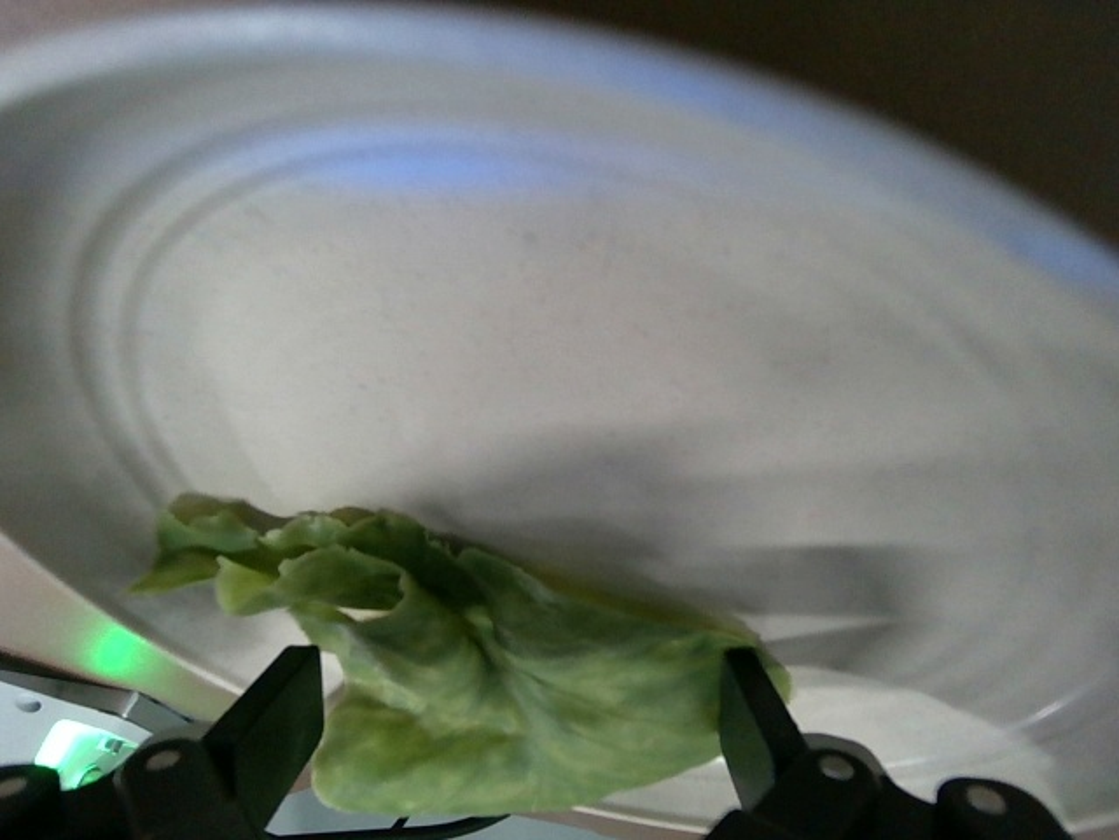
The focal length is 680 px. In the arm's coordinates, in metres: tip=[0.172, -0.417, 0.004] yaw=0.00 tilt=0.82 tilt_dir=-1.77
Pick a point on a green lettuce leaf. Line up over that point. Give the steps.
Green lettuce leaf: pixel (488, 674)
Where the gripper would land: (522, 683)
Gap right in the picture ≈ -0.004 m
Gap up in the picture ≈ 0.022 m
Picture right, in the arm's axes = (cos(yaw), sin(yaw)) = (cos(0.00), sin(0.00)) = (1.000, 0.000)
Picture up, in the arm's axes = (-sin(yaw), cos(yaw)) = (0.000, 1.000)
Move = gap right · picture right + gap up · picture up = -0.004 · (1.000, 0.000) + 0.022 · (0.000, 1.000) = (-0.004, 0.022) m
Goal = tip + move = (0.172, -0.417) + (-0.004, 0.022) = (0.168, -0.395) m
Length of the move = √((-0.004)² + 0.022²) = 0.022 m
Lined up before the move (within 0.02 m)? 0.022 ≥ 0.02, so no
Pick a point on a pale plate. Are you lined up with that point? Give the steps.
Pale plate: pixel (611, 315)
Where the gripper would land: (522, 683)
Gap right in the picture ≈ 0.017 m
Gap up in the picture ≈ 0.113 m
Picture right, in the arm's axes = (cos(yaw), sin(yaw)) = (cos(0.00), sin(0.00)) = (1.000, 0.000)
Picture up, in the arm's axes = (-sin(yaw), cos(yaw)) = (0.000, 1.000)
Move = gap right · picture right + gap up · picture up = 0.017 · (1.000, 0.000) + 0.113 · (0.000, 1.000) = (0.017, 0.113) m
Goal = tip + move = (0.172, -0.417) + (0.017, 0.113) = (0.189, -0.304) m
Length of the move = √(0.017² + 0.113²) = 0.114 m
Lined up (within 0.02 m)? 0.114 ≥ 0.02, so no
